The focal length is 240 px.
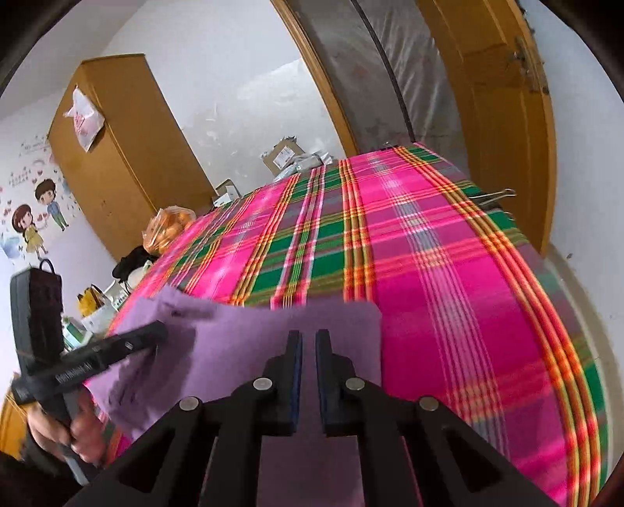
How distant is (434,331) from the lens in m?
0.154

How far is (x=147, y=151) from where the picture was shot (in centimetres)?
101.1

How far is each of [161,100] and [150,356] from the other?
5.755ft

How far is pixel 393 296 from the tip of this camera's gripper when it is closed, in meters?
0.099

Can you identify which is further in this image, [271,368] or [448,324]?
[448,324]

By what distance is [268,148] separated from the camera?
1.325m

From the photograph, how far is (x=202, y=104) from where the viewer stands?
1145 millimetres

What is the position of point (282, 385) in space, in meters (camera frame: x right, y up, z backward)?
(-0.010, -0.043, -0.083)

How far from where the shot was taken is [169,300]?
1.047 feet

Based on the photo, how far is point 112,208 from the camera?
1.081 metres

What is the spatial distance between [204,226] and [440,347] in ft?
2.280

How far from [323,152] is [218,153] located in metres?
0.725

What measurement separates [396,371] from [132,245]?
5.583ft

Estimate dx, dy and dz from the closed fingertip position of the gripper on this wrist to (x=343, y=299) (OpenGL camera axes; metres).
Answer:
(0.031, 0.012, -0.091)

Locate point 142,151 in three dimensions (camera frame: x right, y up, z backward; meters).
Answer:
(-0.952, 0.699, -0.982)

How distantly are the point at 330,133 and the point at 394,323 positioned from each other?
52.50 inches

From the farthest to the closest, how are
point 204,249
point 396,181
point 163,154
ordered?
point 163,154 > point 204,249 > point 396,181

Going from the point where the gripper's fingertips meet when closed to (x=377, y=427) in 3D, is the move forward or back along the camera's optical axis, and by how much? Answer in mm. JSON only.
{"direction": "back", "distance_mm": 71}

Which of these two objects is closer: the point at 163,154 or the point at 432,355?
the point at 432,355

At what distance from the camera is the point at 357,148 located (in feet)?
4.177

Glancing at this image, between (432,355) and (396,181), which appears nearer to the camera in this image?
(432,355)

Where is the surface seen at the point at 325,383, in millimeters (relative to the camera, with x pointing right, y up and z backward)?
(6, -42, -84)

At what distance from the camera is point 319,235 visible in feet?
1.083

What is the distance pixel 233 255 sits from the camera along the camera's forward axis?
0.397m

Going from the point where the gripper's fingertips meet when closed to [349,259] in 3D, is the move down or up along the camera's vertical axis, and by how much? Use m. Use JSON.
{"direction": "up", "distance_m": 0.052}

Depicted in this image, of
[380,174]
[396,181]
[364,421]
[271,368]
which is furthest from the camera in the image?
[380,174]

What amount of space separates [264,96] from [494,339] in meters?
1.505
